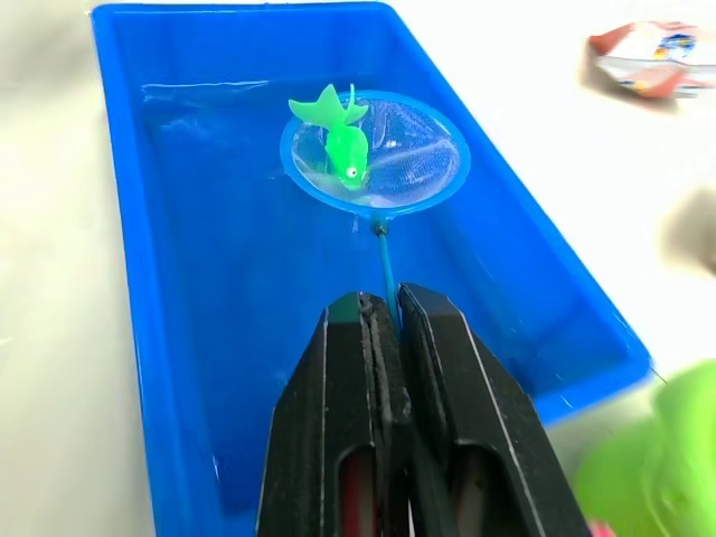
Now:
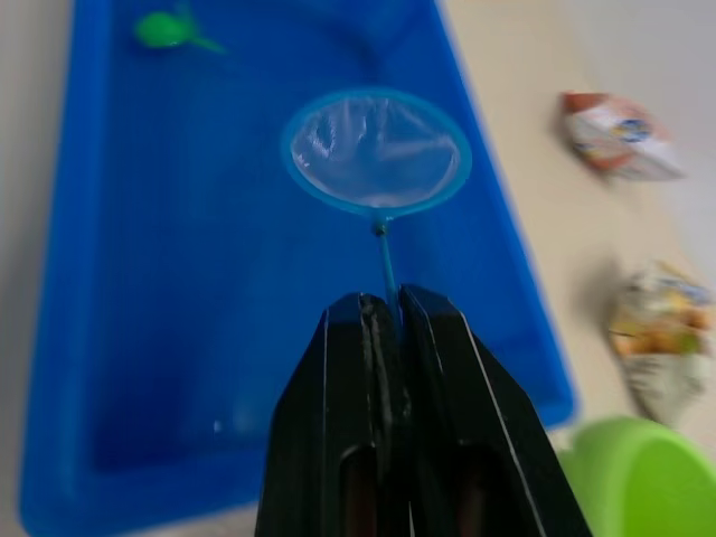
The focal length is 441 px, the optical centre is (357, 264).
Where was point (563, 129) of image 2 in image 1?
[599, 73]
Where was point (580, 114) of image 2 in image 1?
[610, 53]
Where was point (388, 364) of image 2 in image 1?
on the gripper
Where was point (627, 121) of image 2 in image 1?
[667, 38]
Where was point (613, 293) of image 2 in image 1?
[713, 221]
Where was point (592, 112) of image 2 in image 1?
[623, 46]
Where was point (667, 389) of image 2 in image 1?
out of view
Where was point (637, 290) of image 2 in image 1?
out of view
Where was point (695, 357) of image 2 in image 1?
out of view
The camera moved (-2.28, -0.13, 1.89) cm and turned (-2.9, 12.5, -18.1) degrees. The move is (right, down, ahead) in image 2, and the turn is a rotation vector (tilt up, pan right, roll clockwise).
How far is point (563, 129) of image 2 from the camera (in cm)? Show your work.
Same point in image 1: (599, 73)
Lens distortion: small
Without the rotation = (599, 73) rotated by (2.9, -12.5, 18.1) degrees = (535, 131)
Parallax in x = 535 − 563 = -28 px
Pixels from centre = 535 − 357 = 178 px
Depth = (focal length × move right − pixels from centre × move ahead) ÷ parallax = (441 × (-2.28) − 178 × 1.89) ÷ (-28) = (-1005.48 − 336.42) ÷ (-28) = -1341.9 ÷ (-28) = 47.9 cm
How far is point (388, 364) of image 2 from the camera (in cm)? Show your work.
Same point in image 1: it moves with the camera, so can't triangulate
Depth ≈ 6.7 cm
